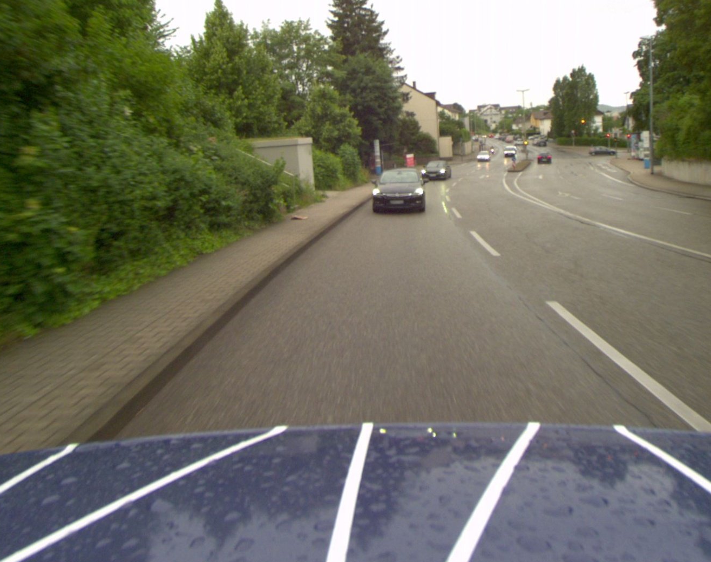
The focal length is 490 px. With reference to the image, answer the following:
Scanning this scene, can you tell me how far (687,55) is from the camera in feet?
56.2

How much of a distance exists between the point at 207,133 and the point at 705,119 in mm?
19308

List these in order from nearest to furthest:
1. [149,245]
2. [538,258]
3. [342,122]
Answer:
[149,245] → [538,258] → [342,122]

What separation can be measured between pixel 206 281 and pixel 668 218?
13.1 meters

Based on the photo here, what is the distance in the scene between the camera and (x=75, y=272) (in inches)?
210

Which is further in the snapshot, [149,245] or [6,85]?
[149,245]

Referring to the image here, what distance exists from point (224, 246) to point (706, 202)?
19.2 meters

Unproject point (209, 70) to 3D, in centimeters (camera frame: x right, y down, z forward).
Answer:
(-738, -1051, 2330)

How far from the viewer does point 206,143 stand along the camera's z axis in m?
11.5

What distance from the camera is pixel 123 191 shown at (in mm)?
6295

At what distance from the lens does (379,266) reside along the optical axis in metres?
8.51

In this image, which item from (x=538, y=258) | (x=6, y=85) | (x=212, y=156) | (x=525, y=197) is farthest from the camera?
(x=525, y=197)

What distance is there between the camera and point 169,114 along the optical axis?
8606mm

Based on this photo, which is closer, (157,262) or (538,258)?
(157,262)

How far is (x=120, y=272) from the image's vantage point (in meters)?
6.86

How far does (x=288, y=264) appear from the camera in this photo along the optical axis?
27.5ft

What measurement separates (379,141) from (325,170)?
27624mm

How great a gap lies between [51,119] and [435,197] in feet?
63.6

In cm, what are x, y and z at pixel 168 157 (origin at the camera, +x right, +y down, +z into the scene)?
(-332, -219, 851)

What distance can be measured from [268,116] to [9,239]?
897 inches

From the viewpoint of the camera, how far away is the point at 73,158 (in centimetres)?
572

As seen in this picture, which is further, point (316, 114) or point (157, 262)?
point (316, 114)

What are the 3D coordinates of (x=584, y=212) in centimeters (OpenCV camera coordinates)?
(764, -231, 1609)
